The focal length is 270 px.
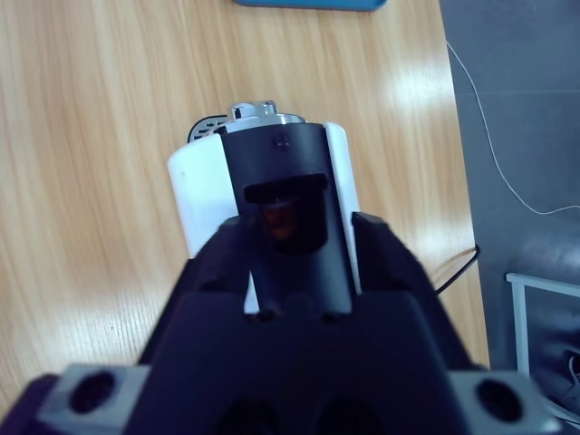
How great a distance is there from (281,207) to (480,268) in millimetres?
1699

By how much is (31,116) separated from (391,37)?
1.470 feet

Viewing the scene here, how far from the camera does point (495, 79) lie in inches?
57.04

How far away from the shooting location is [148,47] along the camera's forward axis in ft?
0.95

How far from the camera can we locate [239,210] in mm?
120

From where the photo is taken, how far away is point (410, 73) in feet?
1.29

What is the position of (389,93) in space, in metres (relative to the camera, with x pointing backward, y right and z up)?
(-0.384, 0.131, 0.195)

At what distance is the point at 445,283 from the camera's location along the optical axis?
410mm

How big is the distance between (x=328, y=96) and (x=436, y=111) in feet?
0.59

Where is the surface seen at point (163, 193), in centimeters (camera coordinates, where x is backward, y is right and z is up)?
(-30.1, -15.0, 4.1)

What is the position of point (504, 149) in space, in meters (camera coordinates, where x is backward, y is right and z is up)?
(-1.486, 1.151, 0.447)

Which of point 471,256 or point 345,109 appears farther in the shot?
point 471,256

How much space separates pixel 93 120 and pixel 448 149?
470 mm

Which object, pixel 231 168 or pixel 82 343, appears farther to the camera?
pixel 82 343

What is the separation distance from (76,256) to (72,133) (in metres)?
0.13

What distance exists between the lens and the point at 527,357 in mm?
1554

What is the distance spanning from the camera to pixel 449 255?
429 mm

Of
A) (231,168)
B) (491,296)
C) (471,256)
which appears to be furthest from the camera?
(491,296)

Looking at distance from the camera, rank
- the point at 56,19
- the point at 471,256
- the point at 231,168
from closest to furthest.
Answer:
the point at 231,168
the point at 56,19
the point at 471,256

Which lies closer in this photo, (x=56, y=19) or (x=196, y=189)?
(x=196, y=189)

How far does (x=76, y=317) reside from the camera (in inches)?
11.00

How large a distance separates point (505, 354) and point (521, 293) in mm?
390

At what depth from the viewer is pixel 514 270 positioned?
154.7 centimetres
